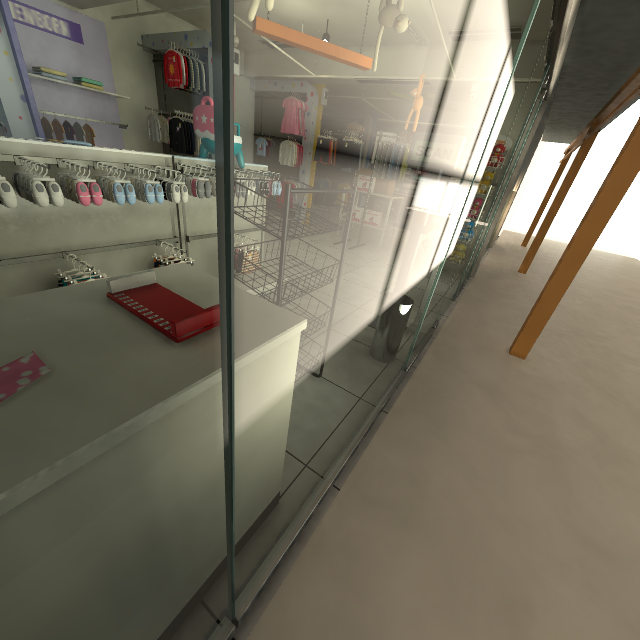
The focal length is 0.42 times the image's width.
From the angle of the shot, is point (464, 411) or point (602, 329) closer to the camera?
point (464, 411)

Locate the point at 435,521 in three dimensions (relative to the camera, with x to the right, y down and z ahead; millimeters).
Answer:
(476, 831, 1188)

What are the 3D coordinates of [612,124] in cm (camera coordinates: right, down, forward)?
(870.7, -581.9, 857.3)

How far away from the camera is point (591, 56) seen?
271.0cm

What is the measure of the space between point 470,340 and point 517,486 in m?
1.43

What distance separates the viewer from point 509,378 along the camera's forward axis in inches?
85.25

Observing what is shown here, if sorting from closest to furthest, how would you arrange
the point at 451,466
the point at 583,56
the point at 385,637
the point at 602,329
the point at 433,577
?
the point at 385,637, the point at 433,577, the point at 451,466, the point at 583,56, the point at 602,329

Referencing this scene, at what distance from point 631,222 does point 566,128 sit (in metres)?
6.06

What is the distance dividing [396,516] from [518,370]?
1718mm

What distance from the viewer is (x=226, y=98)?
9.30 inches

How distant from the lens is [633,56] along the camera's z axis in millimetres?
2588

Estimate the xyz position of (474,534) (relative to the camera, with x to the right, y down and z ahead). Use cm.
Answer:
(62.5, 86.8, 116.5)

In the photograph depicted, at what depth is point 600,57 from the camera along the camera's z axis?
2.70 meters

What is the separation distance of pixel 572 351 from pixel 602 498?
68.64 inches

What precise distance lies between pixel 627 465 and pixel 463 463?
3.252ft

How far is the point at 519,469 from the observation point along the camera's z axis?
146.9 centimetres

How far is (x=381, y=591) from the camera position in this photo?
38.03 inches

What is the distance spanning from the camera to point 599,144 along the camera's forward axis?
884.8cm

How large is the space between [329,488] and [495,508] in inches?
29.43

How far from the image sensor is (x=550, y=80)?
270.9cm

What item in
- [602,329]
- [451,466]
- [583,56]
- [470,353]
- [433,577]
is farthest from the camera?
[602,329]

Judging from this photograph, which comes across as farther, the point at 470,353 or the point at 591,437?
the point at 470,353

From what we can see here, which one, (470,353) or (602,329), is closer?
(470,353)
